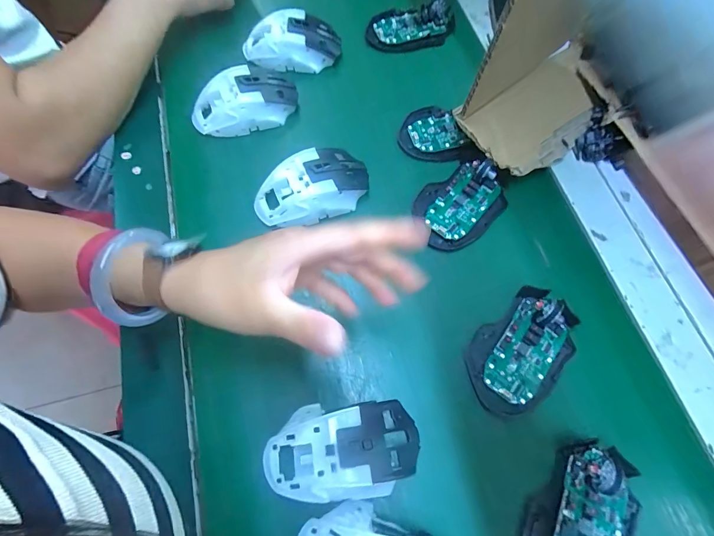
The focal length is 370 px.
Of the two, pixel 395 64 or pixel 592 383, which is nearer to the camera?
pixel 592 383

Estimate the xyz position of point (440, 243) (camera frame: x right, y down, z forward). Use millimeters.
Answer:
(83, -24, 362)

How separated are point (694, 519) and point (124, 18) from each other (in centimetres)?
76.4

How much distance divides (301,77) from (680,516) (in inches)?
24.21

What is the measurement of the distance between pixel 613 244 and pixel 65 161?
536mm

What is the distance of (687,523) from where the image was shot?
1.153ft

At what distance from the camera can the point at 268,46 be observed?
419 mm

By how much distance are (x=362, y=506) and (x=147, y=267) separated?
229mm

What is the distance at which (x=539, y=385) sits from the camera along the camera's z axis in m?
0.312

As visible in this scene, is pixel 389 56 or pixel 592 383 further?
pixel 389 56

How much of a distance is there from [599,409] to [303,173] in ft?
1.334

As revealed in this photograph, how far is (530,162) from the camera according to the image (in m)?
0.378

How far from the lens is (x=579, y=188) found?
393mm

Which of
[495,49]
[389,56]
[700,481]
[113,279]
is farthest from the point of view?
[389,56]

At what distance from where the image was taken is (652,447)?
37.5cm

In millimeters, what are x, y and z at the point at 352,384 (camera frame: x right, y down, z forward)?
(-4, 99, 312)

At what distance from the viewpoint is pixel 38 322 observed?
0.909 meters

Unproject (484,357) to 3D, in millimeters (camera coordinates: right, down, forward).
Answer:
(112, 78, 321)

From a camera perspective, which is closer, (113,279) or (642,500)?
(113,279)

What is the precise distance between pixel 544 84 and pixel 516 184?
0.129 m

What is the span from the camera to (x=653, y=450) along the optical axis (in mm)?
375

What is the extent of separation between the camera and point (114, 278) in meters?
0.244

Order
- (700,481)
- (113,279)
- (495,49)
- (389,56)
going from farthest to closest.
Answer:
1. (389,56)
2. (700,481)
3. (495,49)
4. (113,279)
